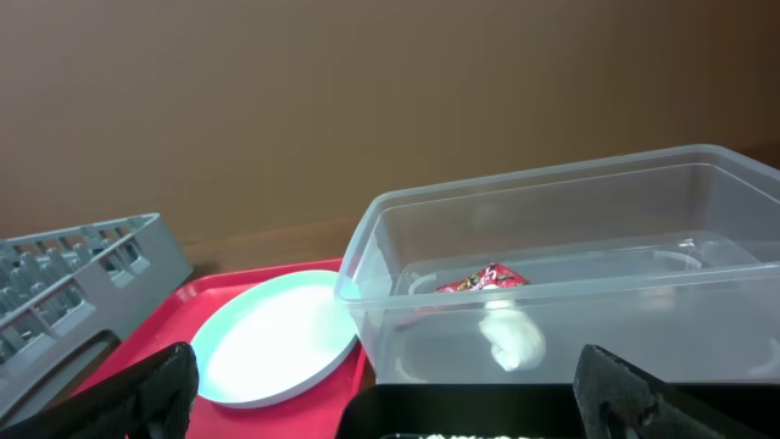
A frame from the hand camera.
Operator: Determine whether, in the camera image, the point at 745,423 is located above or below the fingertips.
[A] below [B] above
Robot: A
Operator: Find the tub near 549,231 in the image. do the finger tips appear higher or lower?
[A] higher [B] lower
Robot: B
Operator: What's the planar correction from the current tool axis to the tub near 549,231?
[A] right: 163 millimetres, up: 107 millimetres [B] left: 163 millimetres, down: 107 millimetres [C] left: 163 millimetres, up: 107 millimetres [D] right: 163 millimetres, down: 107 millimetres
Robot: D
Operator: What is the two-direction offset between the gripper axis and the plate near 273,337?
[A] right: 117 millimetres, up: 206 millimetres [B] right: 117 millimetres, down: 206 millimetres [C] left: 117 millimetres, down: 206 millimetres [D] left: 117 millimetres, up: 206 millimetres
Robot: C
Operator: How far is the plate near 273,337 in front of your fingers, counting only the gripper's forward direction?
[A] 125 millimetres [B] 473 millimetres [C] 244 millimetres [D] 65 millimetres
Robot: C
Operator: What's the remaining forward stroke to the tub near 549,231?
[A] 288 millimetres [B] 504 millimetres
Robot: A
